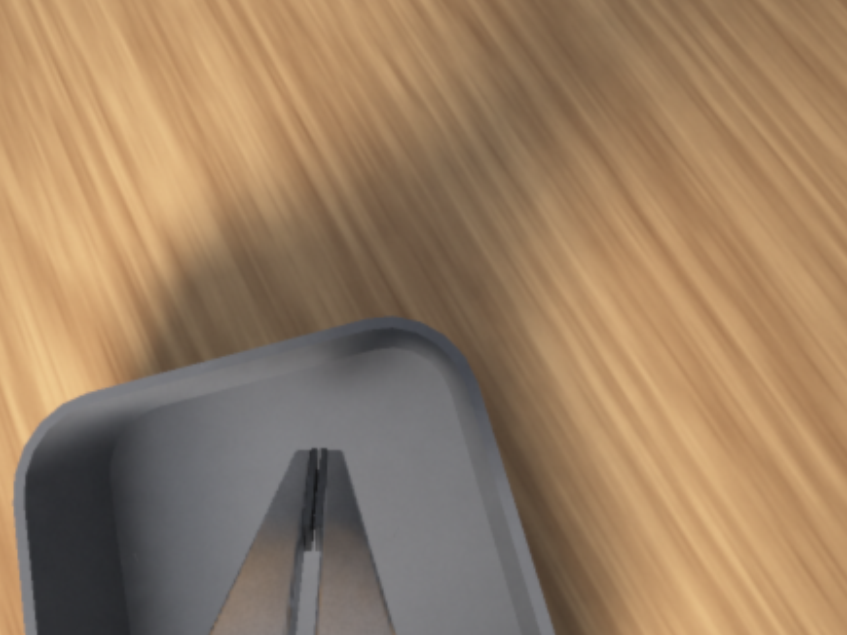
**Question:** 1 inch forward along the gripper axis — would that still leave it short of the spot at (694, 129)?
**Answer:** Yes

**Question:** how far is the hand from the tray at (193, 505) at the finger tips
**Answer:** 2.0 inches

**Question:** pointing at the spot at (694, 129): required horizontal and vertical move
**Answer:** Right: 4.8 inches / up: 2.9 inches

**Question:** From the fingertips, how far forward (along the gripper axis) is the spot at (649, 244)?
**Answer:** 2.1 inches

**Question:** Report the horizontal and vertical correction that brings the gripper in line with the spot at (649, 244).
**Answer:** Right: 4.1 inches / up: 1.6 inches

